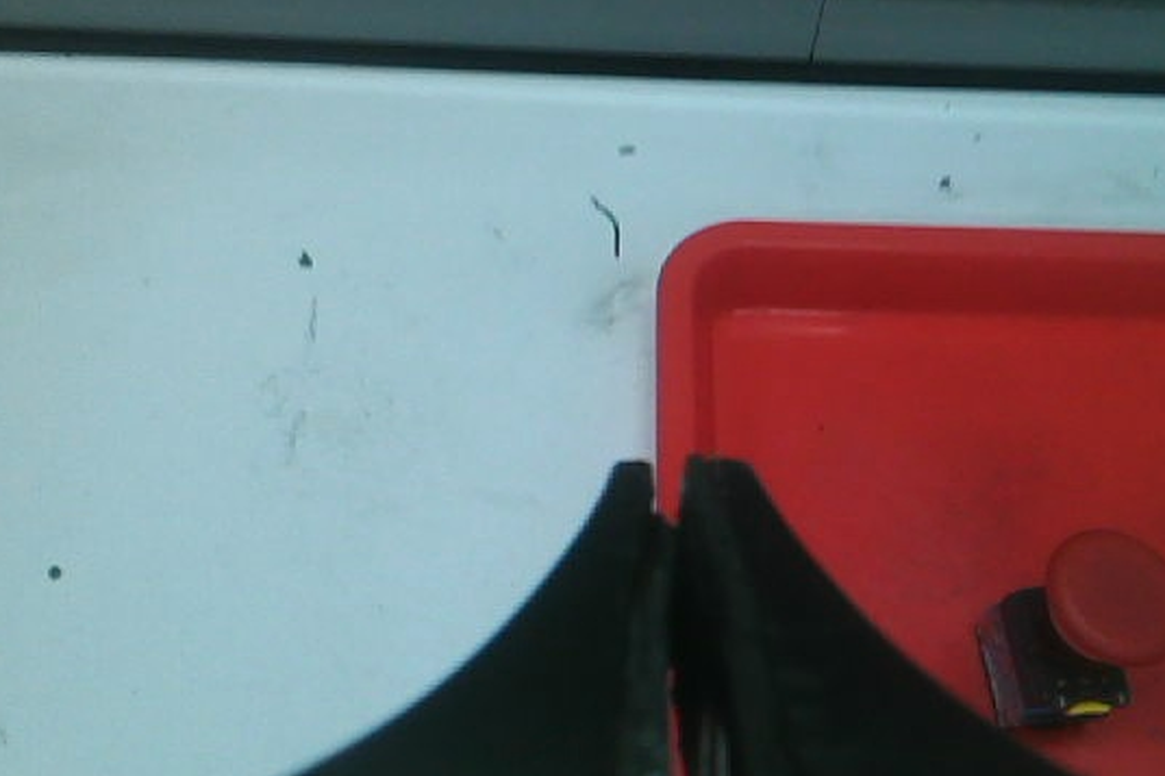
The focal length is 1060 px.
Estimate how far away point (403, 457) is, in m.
0.389
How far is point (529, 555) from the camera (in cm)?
37.0
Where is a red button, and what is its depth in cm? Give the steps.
Pixel: (1085, 622)
Opposite edges: (1100, 661), (1131, 537)
Size in the image = sqrt((1131 - 1100)^2 + (661 - 537)^2) = 128 px
Real size: about 3.7 cm
Distance from the camera = focal length * real size / size in the image = 1060 * 3.7 / 128 = 30.6 cm
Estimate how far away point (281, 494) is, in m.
0.377
